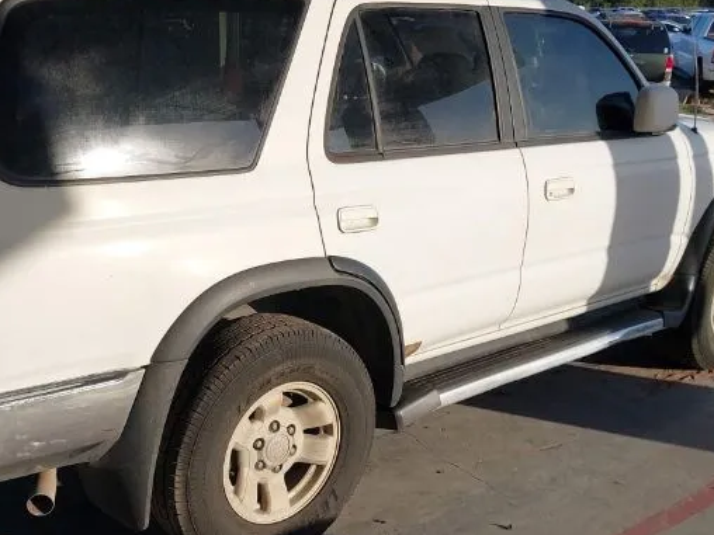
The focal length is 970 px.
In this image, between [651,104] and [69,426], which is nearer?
[69,426]

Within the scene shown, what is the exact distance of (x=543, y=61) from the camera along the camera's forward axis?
13.7ft

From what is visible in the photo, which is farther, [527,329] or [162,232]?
[527,329]

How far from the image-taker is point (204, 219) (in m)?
2.84

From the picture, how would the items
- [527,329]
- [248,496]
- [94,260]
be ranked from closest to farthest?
[94,260]
[248,496]
[527,329]

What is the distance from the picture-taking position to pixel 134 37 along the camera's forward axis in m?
2.77

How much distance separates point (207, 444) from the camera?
294 centimetres

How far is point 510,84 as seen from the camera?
3.92m

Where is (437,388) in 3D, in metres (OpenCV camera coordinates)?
(0.31, 0.46, 3.72)

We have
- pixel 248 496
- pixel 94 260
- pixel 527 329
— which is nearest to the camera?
pixel 94 260

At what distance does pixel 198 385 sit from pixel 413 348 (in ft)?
3.26

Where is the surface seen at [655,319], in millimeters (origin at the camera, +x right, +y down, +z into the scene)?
(1403, 248, 4705)

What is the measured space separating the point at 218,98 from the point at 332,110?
1.42 ft

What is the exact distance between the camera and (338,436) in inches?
132

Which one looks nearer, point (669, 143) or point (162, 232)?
point (162, 232)

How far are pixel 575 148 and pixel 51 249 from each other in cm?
238

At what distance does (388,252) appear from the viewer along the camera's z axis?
336 centimetres

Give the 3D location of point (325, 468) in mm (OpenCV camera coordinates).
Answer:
(-110, 699, 3356)

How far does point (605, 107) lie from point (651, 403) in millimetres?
1480

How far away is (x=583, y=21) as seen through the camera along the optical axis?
4354 mm

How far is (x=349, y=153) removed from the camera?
3267 millimetres

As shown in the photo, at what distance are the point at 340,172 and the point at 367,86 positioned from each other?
350 mm

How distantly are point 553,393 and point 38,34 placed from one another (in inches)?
128
